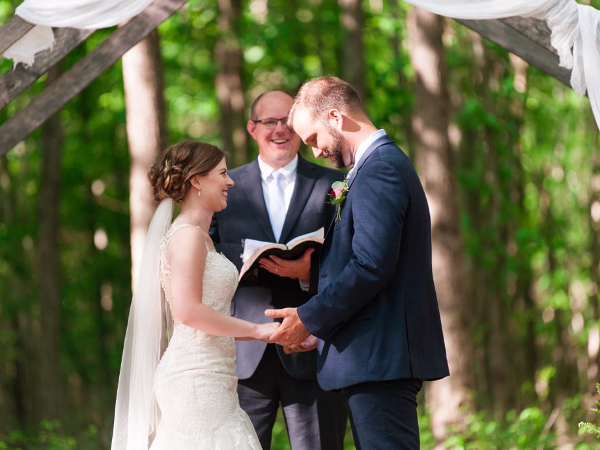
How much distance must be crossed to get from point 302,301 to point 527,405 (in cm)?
1006

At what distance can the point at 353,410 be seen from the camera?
6.19m

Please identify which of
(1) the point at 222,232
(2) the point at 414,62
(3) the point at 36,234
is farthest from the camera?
(3) the point at 36,234

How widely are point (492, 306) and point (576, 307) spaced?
3.68 ft

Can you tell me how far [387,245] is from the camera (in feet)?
19.6

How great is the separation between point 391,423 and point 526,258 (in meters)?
11.5

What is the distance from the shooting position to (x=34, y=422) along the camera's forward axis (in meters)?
22.7

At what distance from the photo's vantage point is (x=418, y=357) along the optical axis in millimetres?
6128

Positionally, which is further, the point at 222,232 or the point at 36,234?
the point at 36,234

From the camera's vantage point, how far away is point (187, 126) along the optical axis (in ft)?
102

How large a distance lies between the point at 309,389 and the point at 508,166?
9993 mm

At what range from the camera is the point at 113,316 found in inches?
1164

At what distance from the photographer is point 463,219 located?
54.4ft

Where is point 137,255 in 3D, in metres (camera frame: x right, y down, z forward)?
(-1.09, 0.20, 10.85)

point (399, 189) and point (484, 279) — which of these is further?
point (484, 279)

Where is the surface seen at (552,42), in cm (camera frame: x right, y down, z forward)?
(119, -86, 764)

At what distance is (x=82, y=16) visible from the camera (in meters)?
8.14

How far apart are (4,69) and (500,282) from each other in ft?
24.6

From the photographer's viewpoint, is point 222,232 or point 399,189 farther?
point 222,232

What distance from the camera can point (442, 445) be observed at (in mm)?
12710

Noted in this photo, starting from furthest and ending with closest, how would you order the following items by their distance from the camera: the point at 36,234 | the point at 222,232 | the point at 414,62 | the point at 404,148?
1. the point at 36,234
2. the point at 404,148
3. the point at 414,62
4. the point at 222,232

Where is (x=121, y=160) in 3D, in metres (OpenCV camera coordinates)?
(-2.97, -1.07, 26.92)

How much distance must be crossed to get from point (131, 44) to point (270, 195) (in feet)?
5.04
